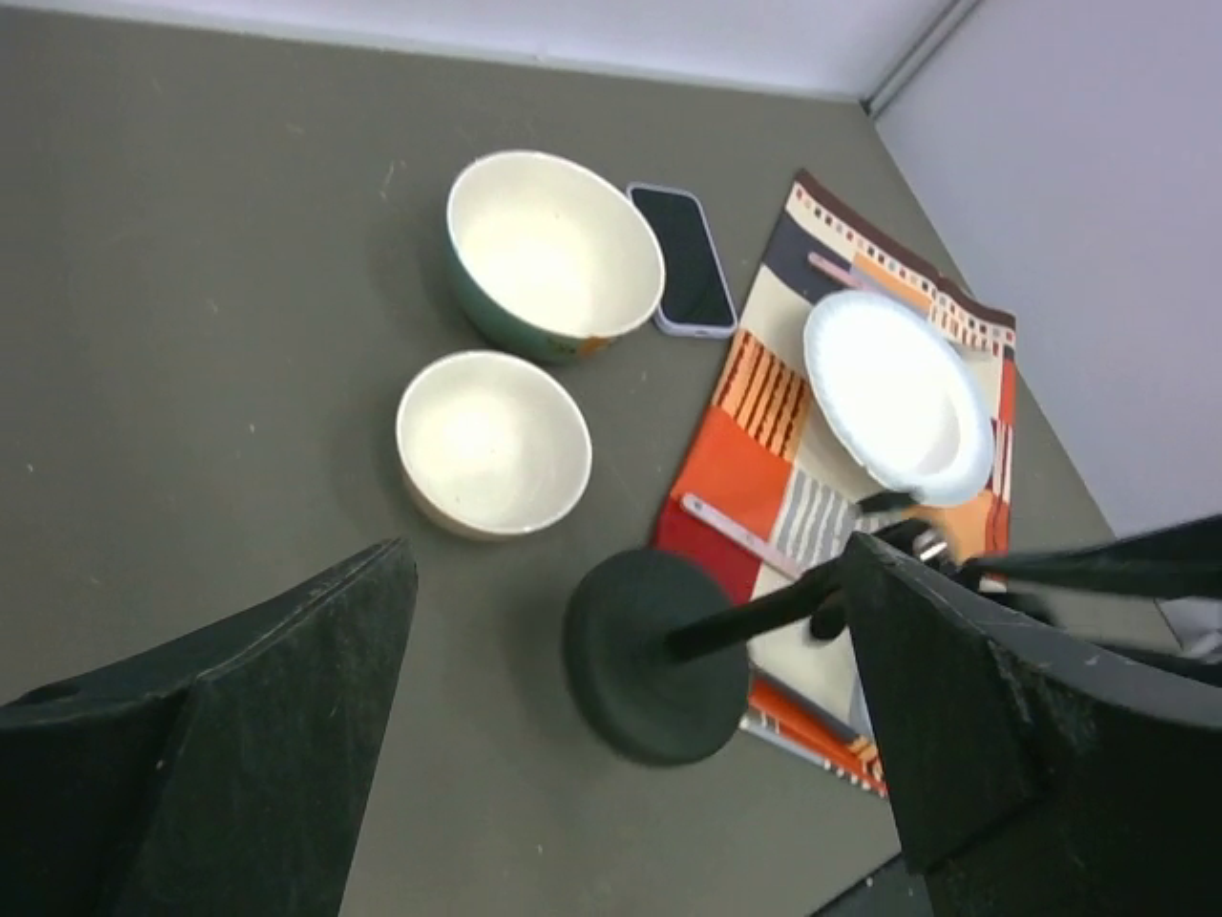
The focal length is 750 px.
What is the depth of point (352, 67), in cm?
58.4
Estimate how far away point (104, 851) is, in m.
0.065
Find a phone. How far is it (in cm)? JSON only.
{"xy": [697, 306], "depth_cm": 62.0}
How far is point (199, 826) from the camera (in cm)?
7.6
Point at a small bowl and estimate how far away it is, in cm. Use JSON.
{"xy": [558, 266], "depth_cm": 56.4}
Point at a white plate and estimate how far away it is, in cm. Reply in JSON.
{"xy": [898, 396], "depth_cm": 67.1}
